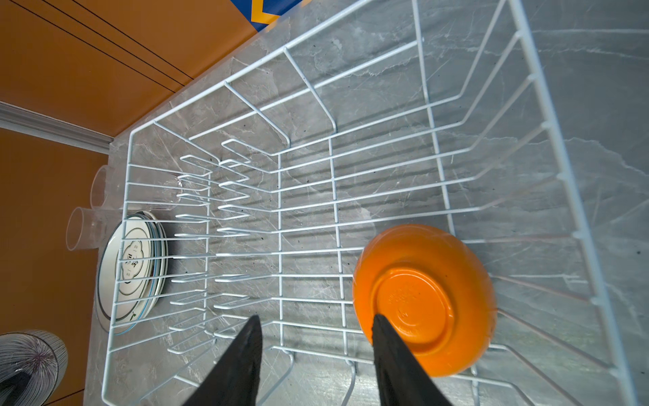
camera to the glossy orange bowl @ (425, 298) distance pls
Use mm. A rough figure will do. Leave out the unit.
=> 158
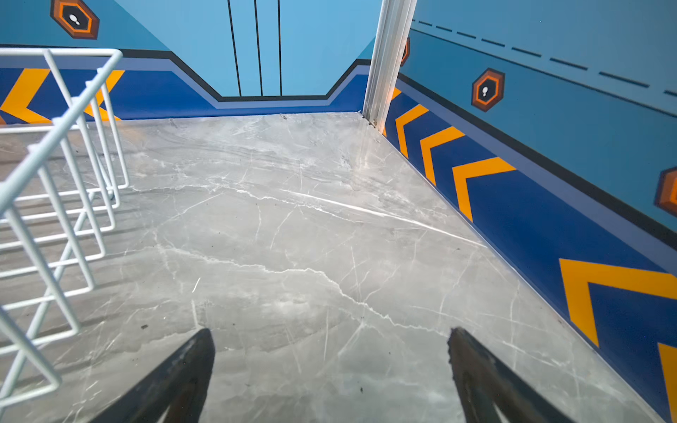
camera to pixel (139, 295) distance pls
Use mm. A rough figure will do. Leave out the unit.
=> 176
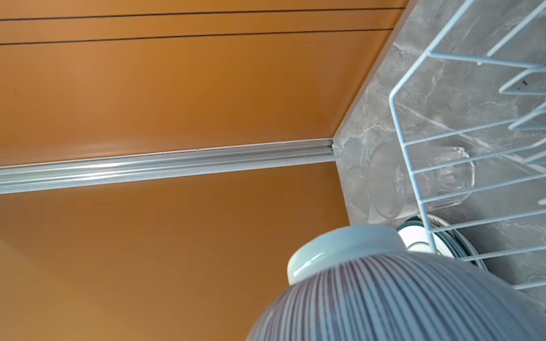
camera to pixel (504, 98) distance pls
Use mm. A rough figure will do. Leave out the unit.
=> 345
